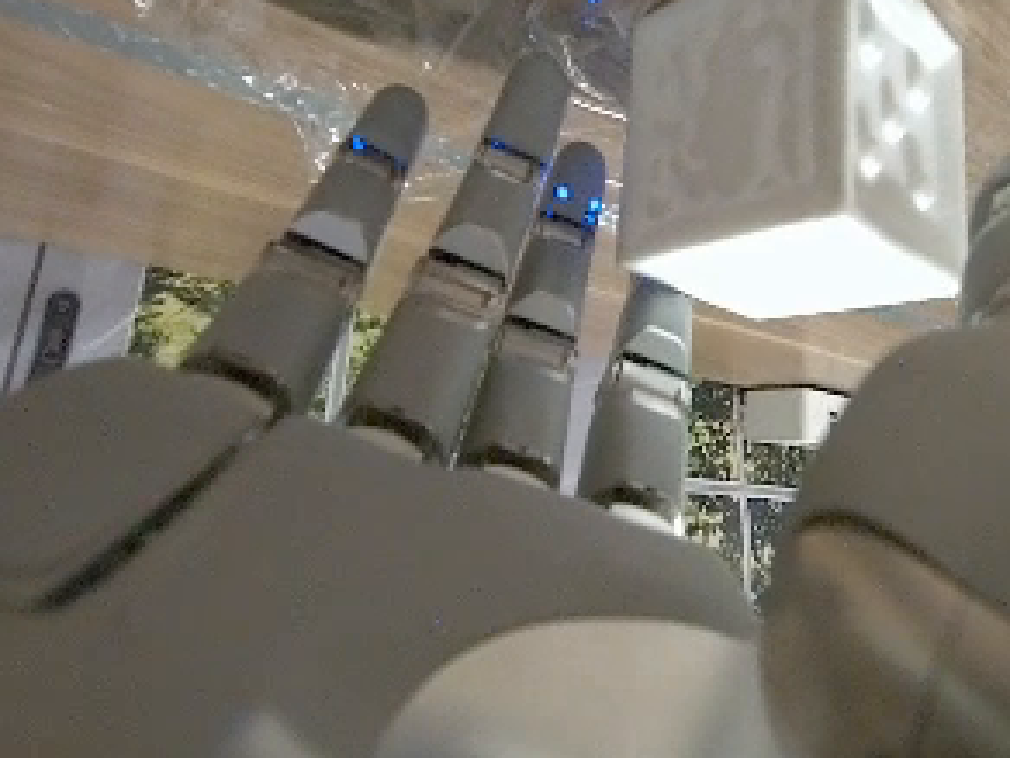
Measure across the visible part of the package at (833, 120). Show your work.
Actual size ~ 6.4 cm
Endpoints: (631, 125), (963, 117)
Size in pixels = sqrt((963 - 631)**2 + (125 - 117)**2) = 332 px
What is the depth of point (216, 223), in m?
0.34
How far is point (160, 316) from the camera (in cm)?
42.3
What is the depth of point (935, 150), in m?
0.14
